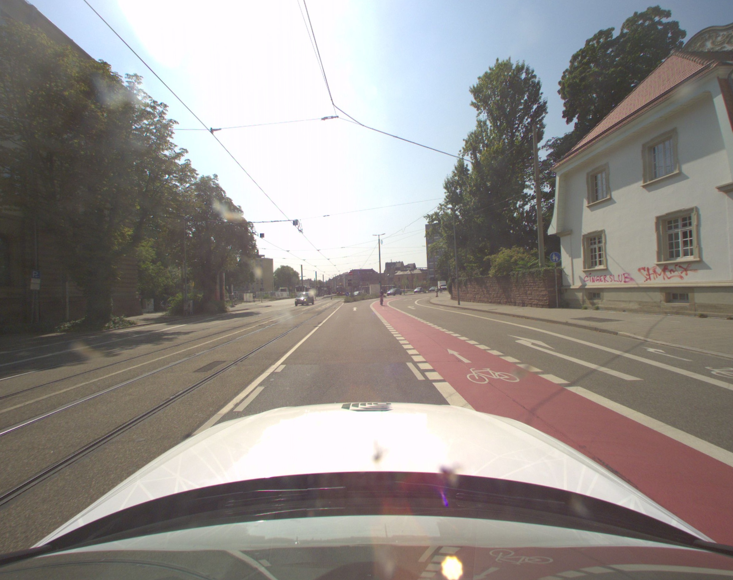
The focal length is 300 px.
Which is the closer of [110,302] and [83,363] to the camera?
[83,363]

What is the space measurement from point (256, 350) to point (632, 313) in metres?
15.0

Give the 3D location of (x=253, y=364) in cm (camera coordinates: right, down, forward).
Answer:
(-245, 158, 655)

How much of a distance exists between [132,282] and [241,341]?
23223 millimetres

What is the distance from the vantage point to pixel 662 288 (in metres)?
12.1

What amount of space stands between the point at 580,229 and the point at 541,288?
3889 mm

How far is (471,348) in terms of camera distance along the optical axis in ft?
24.7

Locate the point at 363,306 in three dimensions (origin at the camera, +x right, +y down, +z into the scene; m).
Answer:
(-0.37, 1.69, 32.18)

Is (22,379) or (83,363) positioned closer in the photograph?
(22,379)

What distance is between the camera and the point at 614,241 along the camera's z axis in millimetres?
14304

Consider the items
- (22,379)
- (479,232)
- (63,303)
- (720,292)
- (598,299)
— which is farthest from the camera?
(479,232)

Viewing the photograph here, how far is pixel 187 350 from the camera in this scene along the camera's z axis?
859cm

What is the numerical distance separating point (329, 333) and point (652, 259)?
13.4 meters

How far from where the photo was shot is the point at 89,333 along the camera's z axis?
1470 cm

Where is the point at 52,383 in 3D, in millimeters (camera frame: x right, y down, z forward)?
(-5844, 1712, 5556)

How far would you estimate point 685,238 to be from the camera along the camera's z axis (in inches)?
451

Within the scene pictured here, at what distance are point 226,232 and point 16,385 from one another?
24.3 meters

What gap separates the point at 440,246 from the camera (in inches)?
2064

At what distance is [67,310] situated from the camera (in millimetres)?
19512

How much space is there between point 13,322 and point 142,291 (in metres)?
16.7

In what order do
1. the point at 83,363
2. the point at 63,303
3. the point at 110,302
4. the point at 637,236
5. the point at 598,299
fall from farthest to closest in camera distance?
the point at 63,303, the point at 110,302, the point at 598,299, the point at 637,236, the point at 83,363

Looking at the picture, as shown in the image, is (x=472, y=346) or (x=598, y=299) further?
(x=598, y=299)

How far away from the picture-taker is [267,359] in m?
6.93
